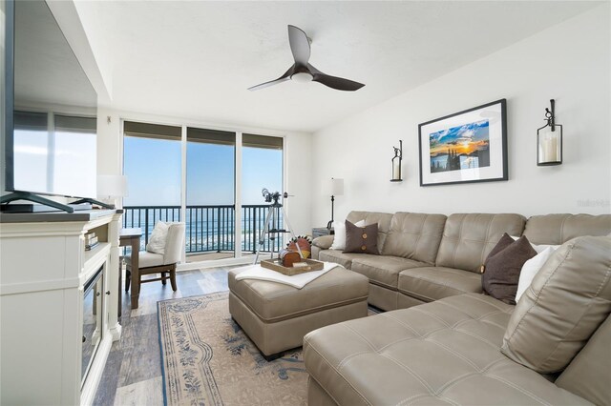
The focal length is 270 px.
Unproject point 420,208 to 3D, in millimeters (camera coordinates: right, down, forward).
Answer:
(1407, 64, 3352)

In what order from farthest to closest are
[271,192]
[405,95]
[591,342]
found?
[271,192], [405,95], [591,342]

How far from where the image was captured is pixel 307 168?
553 cm

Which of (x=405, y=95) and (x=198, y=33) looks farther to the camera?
(x=405, y=95)

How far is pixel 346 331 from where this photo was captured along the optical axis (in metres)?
1.27

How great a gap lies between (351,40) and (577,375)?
2.48m

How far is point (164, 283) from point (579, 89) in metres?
4.53

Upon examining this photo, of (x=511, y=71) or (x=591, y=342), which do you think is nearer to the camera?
(x=591, y=342)

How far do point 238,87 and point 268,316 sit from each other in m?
2.67

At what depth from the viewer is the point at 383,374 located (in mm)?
954

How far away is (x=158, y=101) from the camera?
3.73m

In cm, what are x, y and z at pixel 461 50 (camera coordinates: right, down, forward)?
(145, -142, 255)

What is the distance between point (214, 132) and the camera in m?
4.79

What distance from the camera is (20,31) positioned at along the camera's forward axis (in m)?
1.16

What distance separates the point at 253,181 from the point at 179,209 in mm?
1386

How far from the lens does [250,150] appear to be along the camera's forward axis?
5.12 m

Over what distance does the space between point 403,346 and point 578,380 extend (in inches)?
20.6

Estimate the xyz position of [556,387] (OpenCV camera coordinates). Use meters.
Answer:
(0.79, 0.58, 0.87)

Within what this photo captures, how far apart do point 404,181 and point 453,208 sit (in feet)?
2.42

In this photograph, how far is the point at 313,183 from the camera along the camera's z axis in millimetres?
5512

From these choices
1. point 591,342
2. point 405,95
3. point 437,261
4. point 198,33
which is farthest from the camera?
point 405,95

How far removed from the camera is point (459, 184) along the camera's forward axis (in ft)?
9.60

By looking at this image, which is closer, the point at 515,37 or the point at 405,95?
the point at 515,37
